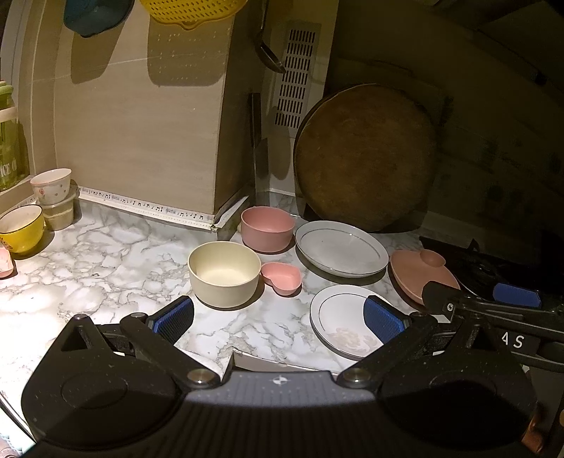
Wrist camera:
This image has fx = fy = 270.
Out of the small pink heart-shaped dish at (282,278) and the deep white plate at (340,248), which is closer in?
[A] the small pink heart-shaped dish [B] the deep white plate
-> A
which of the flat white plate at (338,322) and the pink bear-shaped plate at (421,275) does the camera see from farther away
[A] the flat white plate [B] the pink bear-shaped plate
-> B
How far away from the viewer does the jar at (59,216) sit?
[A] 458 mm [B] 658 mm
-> A
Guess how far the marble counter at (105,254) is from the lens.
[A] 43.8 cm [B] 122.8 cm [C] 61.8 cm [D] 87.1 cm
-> A
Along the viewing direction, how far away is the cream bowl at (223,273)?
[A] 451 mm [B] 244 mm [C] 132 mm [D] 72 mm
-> A
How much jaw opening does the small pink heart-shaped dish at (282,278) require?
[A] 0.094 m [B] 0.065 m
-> B
